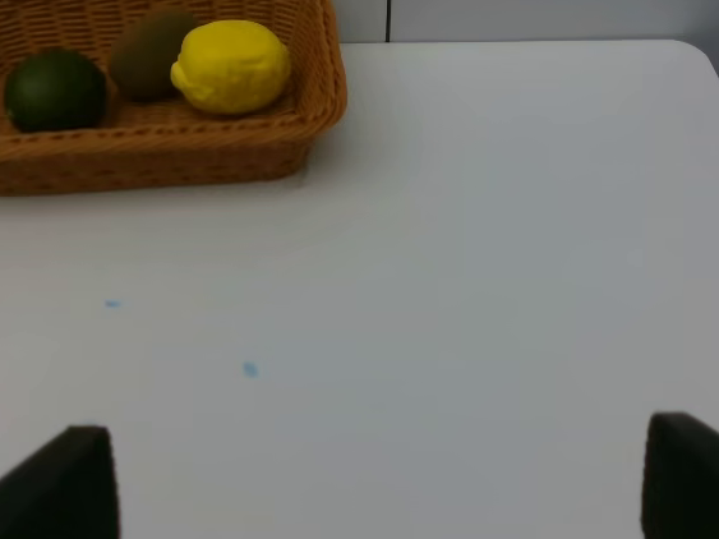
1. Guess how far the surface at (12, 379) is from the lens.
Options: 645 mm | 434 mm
434 mm
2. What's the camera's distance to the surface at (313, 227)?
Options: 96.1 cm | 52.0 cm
52.0 cm
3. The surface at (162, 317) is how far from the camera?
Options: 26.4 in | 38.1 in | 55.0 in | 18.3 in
18.3 in
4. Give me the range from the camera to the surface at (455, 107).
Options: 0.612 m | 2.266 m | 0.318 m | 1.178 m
0.612 m
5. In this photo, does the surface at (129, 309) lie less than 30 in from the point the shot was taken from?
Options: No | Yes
Yes
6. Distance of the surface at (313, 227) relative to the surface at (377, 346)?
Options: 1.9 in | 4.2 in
4.2 in
